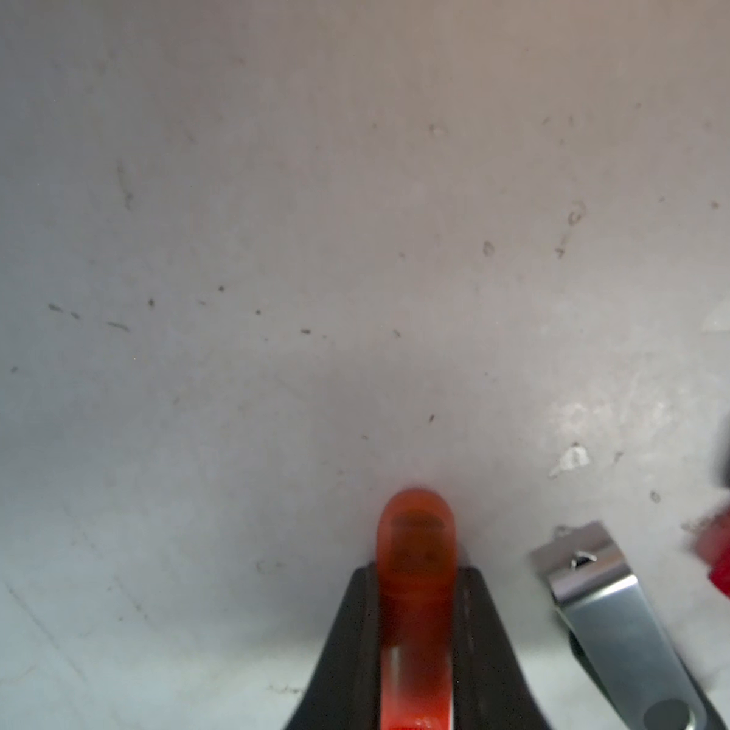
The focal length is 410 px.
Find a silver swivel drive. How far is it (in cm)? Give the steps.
Pixel: (614, 626)
Endpoints: (583, 666), (659, 621)
Span in the image = sqrt((659 - 583)^2 + (666 - 621)^2) = 88 px
Real span: about 2.0 cm
Depth = focal length * real span / span in the image = 410 * 2.0 / 88 = 9.3 cm
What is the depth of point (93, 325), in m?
0.09
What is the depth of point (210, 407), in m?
0.09
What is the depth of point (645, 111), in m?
0.07
